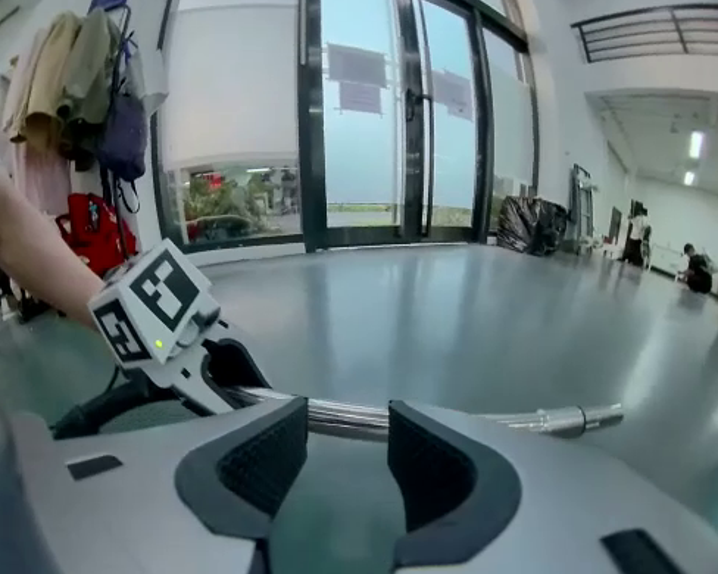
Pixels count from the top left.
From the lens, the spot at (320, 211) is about 57.2 in away.
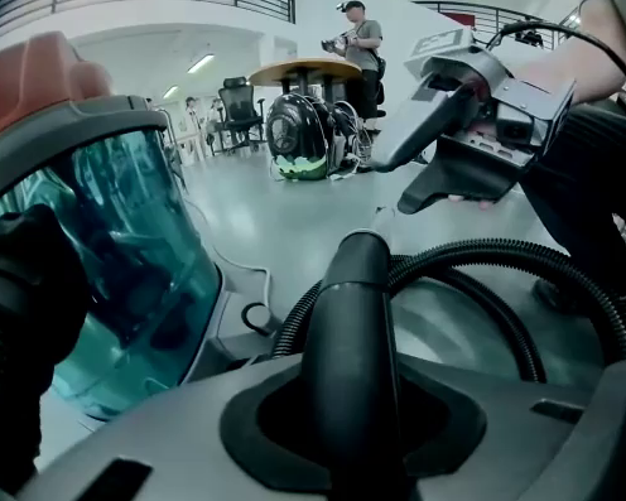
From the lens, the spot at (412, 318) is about 10.8 in away.
